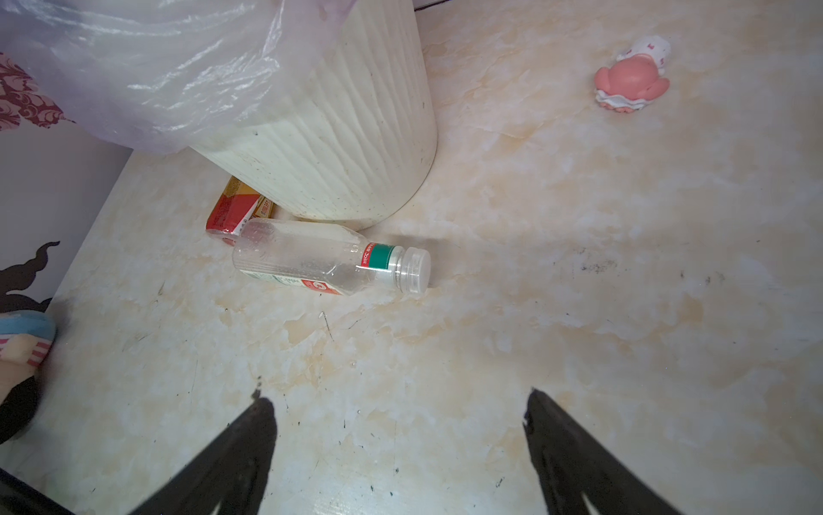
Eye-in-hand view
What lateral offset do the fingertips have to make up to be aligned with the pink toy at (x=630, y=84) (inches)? 8.5 inches right
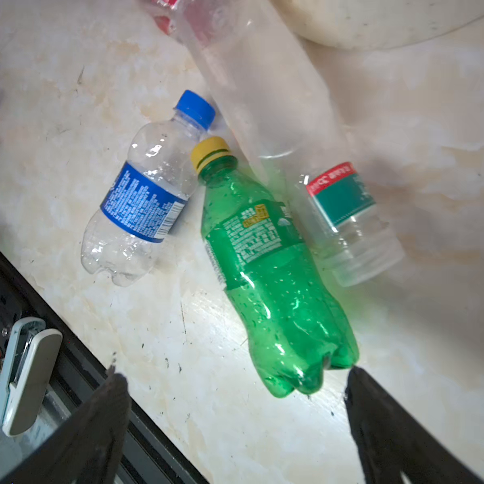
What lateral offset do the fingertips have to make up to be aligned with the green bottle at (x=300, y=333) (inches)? 1.3 inches right
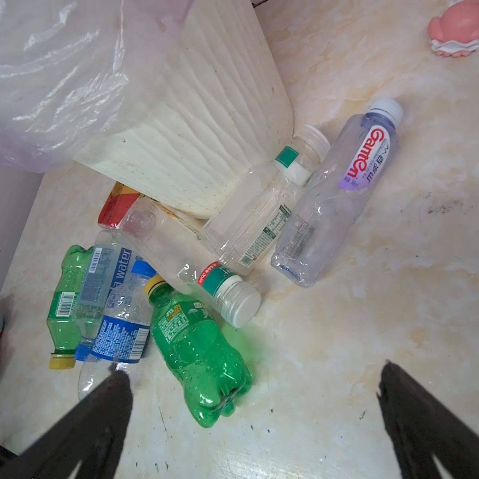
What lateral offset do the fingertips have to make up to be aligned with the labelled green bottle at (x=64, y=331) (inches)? 10.5 inches left
